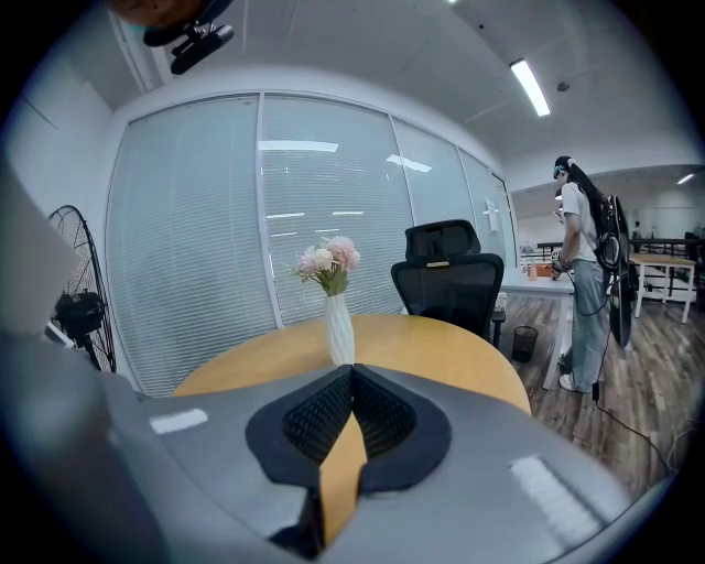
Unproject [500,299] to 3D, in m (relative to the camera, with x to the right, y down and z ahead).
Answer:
(0.896, 0.101, 0.814)

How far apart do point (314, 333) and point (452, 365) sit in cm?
56.3

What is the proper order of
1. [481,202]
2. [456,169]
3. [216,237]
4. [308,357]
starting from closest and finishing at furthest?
[308,357] < [216,237] < [456,169] < [481,202]

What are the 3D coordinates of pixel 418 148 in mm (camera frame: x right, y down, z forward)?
(633, -1307, 1302)

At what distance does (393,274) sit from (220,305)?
0.935 m

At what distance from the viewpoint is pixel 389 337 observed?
589mm

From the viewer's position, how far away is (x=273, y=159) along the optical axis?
813mm

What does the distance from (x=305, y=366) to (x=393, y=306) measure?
2.844 feet

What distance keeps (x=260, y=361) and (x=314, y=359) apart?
0.663ft

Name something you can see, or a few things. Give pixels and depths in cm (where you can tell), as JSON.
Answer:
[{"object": "black office chair", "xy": [446, 275], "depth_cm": 66.9}, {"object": "standing person", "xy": [583, 286]}]

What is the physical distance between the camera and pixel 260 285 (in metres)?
0.839

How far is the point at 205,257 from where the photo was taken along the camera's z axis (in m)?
0.709

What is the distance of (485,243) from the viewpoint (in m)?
1.887

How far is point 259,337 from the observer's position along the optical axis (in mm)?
747

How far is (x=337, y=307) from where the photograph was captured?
401mm

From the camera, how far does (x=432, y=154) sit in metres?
1.391

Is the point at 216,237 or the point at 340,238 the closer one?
the point at 340,238

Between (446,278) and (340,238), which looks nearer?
(340,238)
